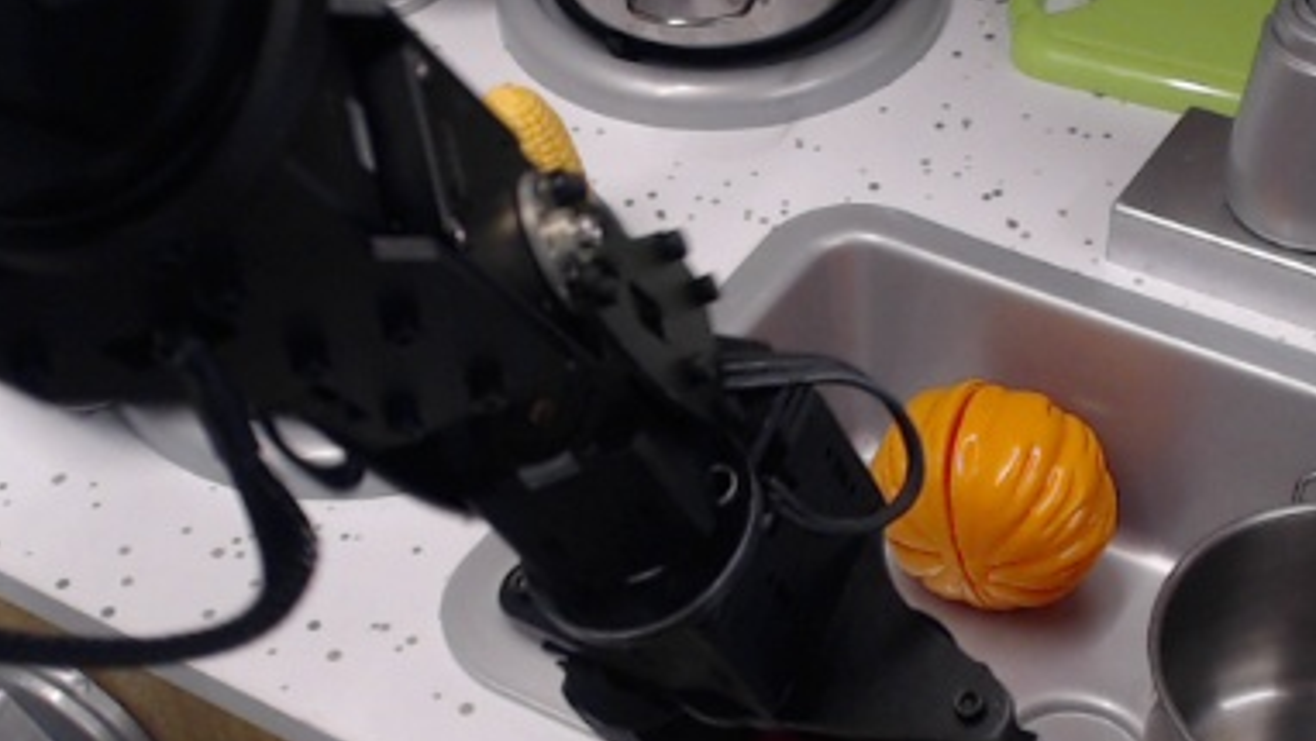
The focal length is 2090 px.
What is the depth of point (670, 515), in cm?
30.7
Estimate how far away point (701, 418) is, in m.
0.300
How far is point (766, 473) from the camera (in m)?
0.332
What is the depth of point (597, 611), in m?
0.317
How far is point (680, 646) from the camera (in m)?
0.336
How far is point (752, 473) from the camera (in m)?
0.327
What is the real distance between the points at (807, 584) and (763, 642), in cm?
1.5
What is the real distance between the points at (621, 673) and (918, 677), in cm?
6.7
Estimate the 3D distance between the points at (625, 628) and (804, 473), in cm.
4.4
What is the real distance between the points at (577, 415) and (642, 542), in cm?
2.8
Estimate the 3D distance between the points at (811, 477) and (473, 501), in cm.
6.5
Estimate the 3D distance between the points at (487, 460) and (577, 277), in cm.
4.1
